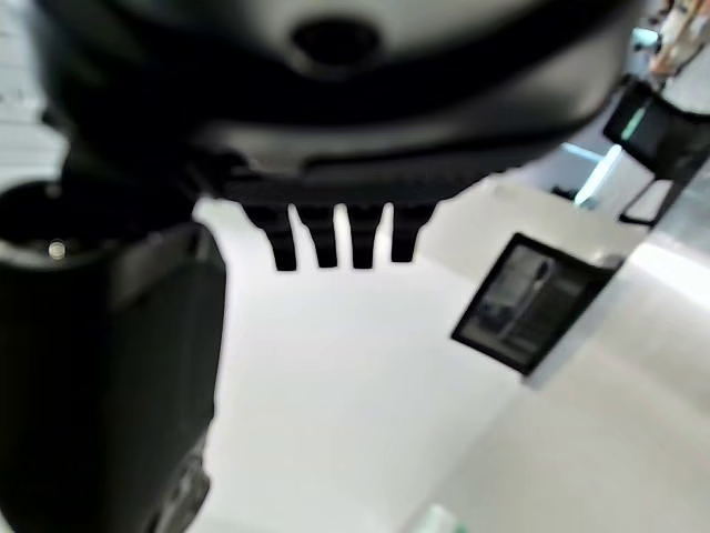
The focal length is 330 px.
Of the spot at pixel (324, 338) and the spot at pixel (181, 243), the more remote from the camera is the spot at pixel (324, 338).
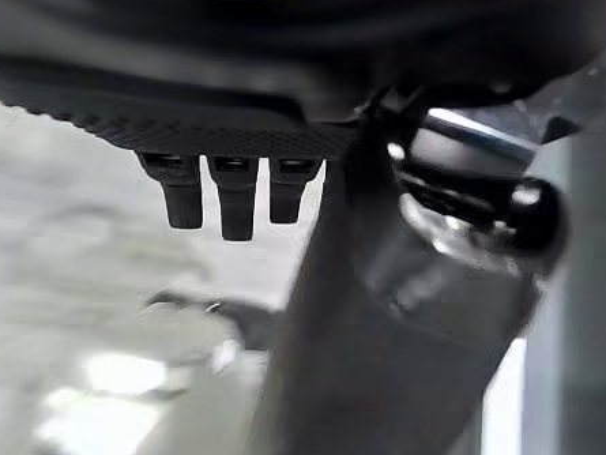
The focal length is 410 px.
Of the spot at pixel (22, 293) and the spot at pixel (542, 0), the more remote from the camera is the spot at pixel (22, 293).
